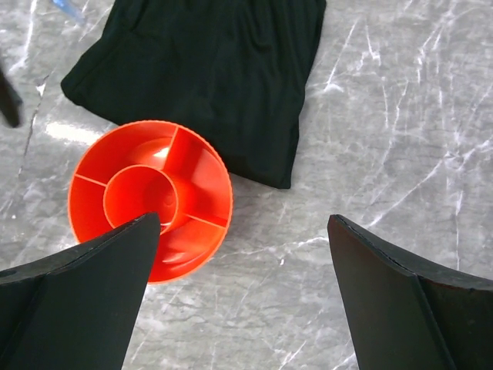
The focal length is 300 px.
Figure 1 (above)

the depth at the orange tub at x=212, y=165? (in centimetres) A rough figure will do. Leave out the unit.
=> 34
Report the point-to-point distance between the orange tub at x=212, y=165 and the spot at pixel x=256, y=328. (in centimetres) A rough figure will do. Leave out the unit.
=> 20
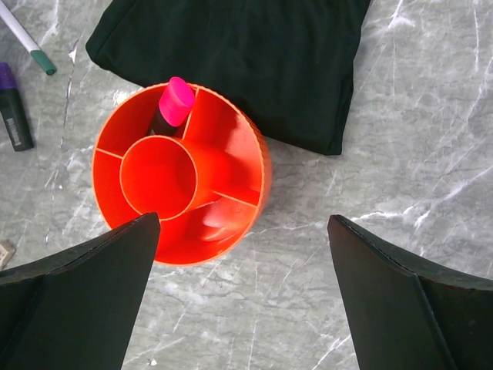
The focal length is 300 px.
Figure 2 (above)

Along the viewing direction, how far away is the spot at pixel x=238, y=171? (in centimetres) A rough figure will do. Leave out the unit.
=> 31
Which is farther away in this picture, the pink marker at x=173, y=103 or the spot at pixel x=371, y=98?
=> spot at pixel x=371, y=98
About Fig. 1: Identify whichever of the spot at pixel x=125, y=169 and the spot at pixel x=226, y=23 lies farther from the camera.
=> spot at pixel x=226, y=23
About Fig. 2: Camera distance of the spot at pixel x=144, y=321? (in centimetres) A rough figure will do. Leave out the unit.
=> 37
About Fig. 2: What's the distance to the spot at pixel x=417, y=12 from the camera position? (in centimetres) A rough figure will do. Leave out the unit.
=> 29
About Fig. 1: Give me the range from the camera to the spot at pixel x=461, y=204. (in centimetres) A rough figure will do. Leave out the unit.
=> 38
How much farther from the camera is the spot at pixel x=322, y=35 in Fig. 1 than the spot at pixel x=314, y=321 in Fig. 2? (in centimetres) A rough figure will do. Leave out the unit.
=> 6
